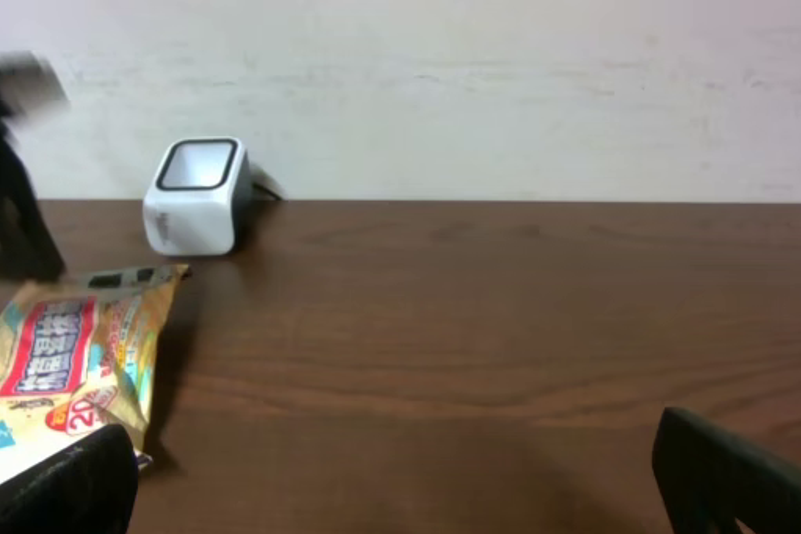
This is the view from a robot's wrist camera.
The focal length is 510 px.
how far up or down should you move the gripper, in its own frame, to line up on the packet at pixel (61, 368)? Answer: down: 10.7 centimetres
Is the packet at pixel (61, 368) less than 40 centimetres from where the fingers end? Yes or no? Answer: yes
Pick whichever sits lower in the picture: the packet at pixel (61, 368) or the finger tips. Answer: the finger tips
